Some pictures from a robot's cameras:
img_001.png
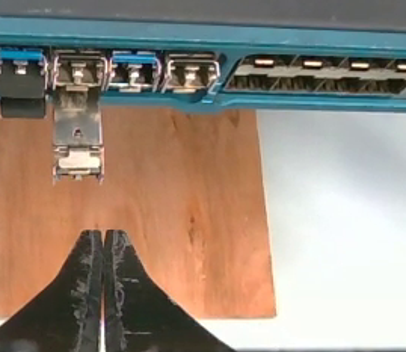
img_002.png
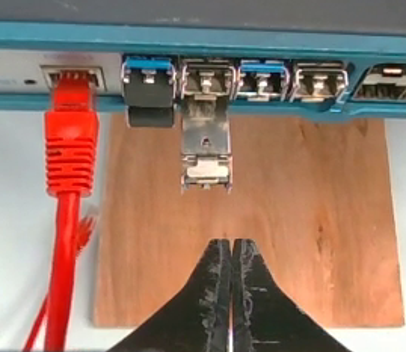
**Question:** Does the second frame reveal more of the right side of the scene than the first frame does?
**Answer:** No.

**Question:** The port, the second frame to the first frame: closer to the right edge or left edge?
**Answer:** Left edge.

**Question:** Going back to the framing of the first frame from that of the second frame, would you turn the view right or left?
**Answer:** Right.

